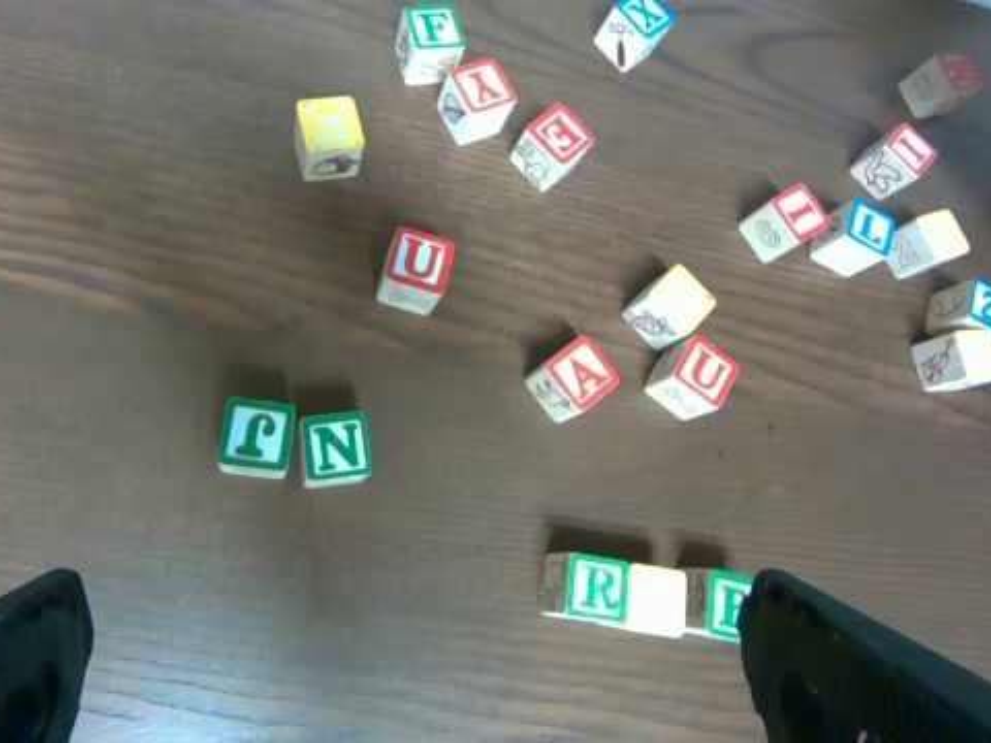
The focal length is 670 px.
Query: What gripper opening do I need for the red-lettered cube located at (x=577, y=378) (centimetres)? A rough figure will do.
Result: Roughly 4 cm.
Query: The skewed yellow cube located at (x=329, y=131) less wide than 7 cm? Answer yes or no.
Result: Yes.
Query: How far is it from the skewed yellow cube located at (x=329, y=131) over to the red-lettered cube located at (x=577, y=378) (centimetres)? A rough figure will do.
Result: Roughly 18 cm.
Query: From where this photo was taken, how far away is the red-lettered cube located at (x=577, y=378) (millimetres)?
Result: Roughly 331 mm.
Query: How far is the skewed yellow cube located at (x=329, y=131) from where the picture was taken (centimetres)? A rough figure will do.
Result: Roughly 34 cm.
